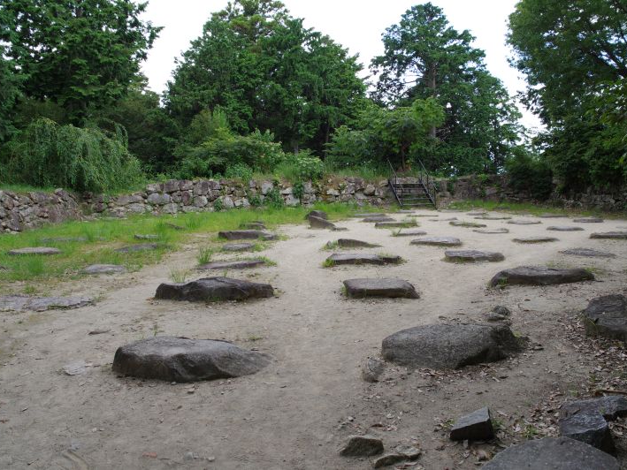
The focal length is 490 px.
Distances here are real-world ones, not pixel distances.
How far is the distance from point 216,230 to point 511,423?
8.47 metres

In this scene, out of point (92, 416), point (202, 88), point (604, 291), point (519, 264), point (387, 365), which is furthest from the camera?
point (202, 88)

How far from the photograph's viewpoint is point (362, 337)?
3468 mm

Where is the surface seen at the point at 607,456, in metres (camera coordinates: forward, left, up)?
(1.71, -1.06, -0.79)

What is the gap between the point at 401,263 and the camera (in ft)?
19.9

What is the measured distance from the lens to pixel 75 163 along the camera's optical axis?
1216 centimetres

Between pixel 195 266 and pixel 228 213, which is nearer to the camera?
pixel 195 266

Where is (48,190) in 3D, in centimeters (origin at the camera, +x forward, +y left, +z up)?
(1177, 632, 107)

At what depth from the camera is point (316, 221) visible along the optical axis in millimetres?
10838

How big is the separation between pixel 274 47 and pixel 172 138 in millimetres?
8584

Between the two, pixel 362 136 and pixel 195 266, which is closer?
pixel 195 266

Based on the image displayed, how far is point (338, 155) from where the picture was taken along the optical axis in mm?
20432

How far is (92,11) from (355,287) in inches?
755

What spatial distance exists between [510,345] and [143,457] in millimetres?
2183

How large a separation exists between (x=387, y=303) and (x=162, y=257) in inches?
158

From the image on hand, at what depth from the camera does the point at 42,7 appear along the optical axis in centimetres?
1750

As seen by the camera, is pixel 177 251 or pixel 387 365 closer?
pixel 387 365

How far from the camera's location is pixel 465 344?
291cm

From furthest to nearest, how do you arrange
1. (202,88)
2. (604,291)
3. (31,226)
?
(202,88) → (31,226) → (604,291)

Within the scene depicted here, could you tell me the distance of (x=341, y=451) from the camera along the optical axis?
2076 mm

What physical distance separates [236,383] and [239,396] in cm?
16

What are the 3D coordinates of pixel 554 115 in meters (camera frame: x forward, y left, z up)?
(18.31, -9.18, 4.57)

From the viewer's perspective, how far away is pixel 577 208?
602 inches
